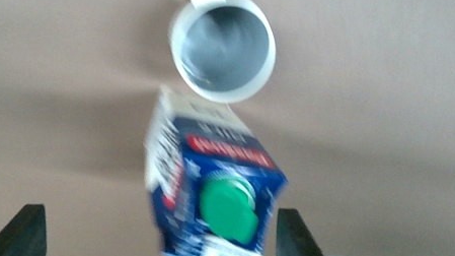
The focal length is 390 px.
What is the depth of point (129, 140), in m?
0.422
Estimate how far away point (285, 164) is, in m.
0.445
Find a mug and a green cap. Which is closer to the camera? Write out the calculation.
Mug: pixel (222, 45), depth ≈ 41.3 cm
Green cap: pixel (227, 203), depth ≈ 21.4 cm
Comparison: 21.4 < 41.3
Closer: green cap
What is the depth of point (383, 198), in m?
0.467
